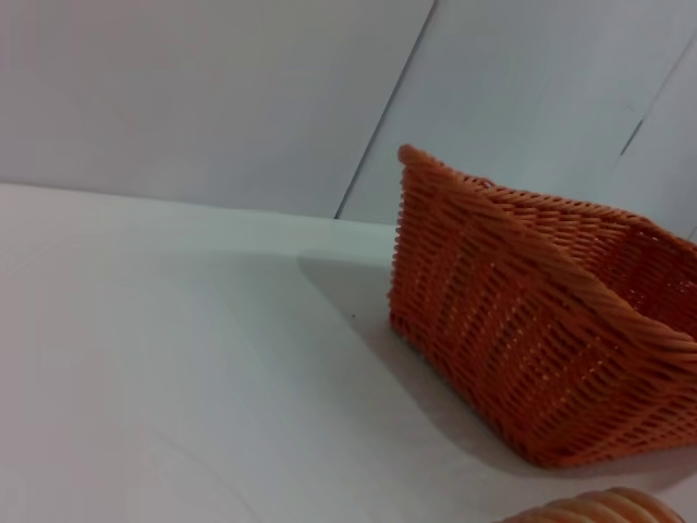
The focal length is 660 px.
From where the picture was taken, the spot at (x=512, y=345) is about 30 centimetres away.
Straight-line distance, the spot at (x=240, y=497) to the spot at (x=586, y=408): 15 centimetres.
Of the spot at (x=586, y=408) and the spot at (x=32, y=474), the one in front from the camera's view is the spot at (x=32, y=474).
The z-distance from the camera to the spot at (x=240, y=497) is 22 centimetres.
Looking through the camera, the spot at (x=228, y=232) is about 40 centimetres away.
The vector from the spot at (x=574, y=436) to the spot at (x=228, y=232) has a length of 22 centimetres.
